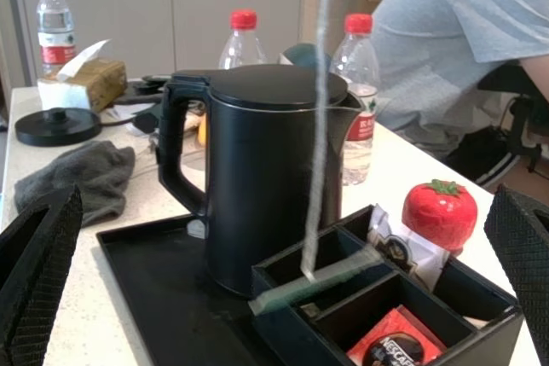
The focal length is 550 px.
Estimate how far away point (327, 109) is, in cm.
44.4
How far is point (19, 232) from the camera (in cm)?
10.3
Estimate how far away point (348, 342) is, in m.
0.42
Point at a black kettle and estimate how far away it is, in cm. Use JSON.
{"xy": [259, 98], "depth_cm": 45.3}
